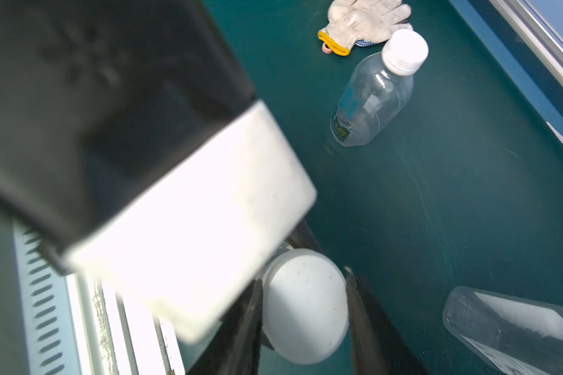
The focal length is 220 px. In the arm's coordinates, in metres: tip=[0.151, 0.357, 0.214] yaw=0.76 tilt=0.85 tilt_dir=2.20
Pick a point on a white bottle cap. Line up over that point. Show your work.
White bottle cap: pixel (302, 302)
Going straight down, the gripper lands at: (298, 292)
Offset right in the image ≈ 0.002 m
Offset up in the image ≈ -0.004 m
Image right, in the arm's axes = (cos(yaw), sin(yaw)) = (cos(0.76), sin(0.76)) = (0.725, 0.689)
Image up, in the arm's axes = (-sin(yaw), cos(yaw)) = (-0.689, 0.725)
Move = offset right × image right + offset up × image up = 0.002 × (0.725, 0.689) + (-0.004) × (-0.689, 0.725) = (0.004, -0.002) m
Target = tip + move = (0.151, 0.357) + (0.004, -0.002) = (0.155, 0.355) m
Length of the move = √(0.004² + (-0.002)²) = 0.004 m
Lined up to begin with (within 0.02 m)? 0.004 < 0.02, so yes
